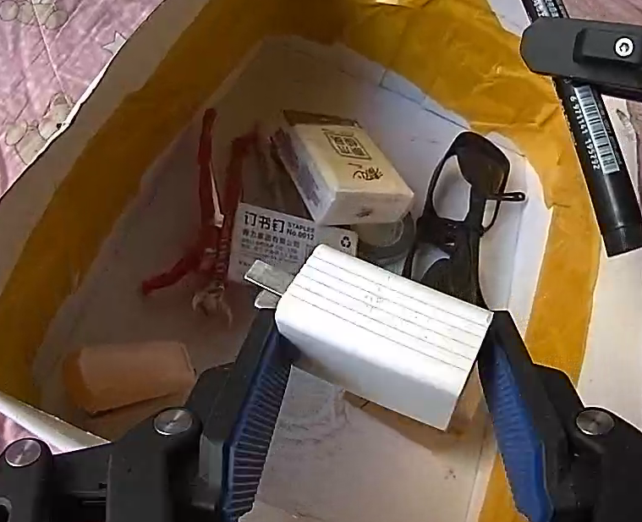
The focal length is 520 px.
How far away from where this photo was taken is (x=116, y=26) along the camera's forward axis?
12.89 inches

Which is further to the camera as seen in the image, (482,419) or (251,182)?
(251,182)

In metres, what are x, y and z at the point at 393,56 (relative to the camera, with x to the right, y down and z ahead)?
(0.049, -0.141, 0.337)

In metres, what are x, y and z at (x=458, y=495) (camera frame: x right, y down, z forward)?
(0.067, 0.124, 0.244)

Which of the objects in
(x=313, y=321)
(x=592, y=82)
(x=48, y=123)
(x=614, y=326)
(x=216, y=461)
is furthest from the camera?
(x=48, y=123)

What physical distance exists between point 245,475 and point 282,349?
0.036 m

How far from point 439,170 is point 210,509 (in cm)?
28.6

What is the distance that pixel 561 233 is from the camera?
0.275m

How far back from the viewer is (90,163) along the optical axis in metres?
0.194

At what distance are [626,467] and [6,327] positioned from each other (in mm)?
195

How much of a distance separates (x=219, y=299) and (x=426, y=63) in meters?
0.213

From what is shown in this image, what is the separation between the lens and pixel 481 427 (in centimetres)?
26.3

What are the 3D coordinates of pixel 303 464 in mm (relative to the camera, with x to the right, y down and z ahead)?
(-10, 98, 237)

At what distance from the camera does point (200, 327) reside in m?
0.255

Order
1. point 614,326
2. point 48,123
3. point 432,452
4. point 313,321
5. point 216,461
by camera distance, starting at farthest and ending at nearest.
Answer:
point 48,123 > point 432,452 > point 614,326 > point 313,321 > point 216,461

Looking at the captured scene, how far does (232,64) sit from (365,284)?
24.3 cm

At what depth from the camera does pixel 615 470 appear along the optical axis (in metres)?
0.064

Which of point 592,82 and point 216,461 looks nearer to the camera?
point 216,461

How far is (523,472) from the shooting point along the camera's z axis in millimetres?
78

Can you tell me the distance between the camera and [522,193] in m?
0.336

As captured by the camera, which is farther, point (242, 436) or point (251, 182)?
point (251, 182)

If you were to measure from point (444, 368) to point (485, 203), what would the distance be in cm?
25.2

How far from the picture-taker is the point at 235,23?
0.276 m
